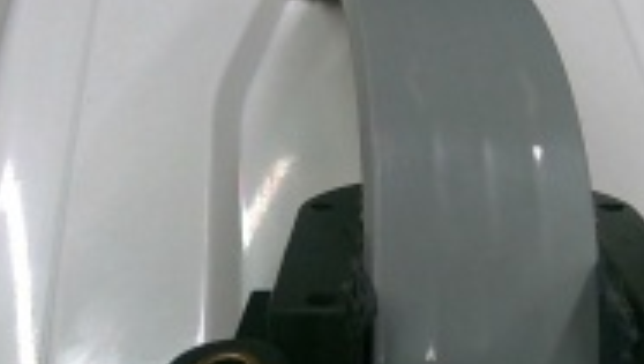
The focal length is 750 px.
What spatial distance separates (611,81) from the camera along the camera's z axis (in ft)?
0.85

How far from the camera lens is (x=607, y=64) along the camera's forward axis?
26.3 cm

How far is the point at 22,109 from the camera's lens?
0.27 metres

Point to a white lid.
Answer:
[91, 199]

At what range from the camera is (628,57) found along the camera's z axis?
264mm
